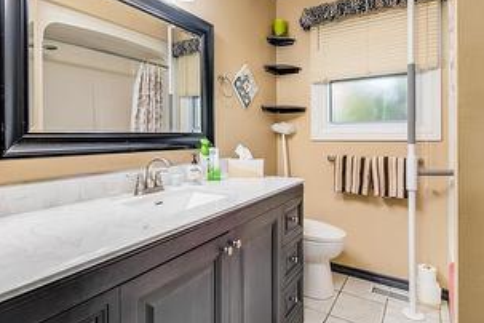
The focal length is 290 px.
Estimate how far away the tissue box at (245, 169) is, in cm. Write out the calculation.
Edge pixels: (227, 168), (264, 168)
Actual span ≈ 22.6 cm
Span in the image = 264 - 227 = 37 px
Depth = focal length · actual span / span in the image = 290 · 22.6 / 37 = 177.1 cm
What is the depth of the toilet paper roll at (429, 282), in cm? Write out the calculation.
Edge pixels: (429, 264), (429, 306)
Actual span ≈ 26.3 cm
Span in the image = 306 - 264 = 42 px
Depth = focal length · actual span / span in the image = 290 · 26.3 / 42 = 181.6 cm
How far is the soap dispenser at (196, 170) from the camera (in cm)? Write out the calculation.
Edge pixels: (195, 152), (195, 183)
Actual span ≈ 17.2 cm
Span in the image = 183 - 152 = 31 px
Depth = focal length · actual span / span in the image = 290 · 17.2 / 31 = 160.9 cm
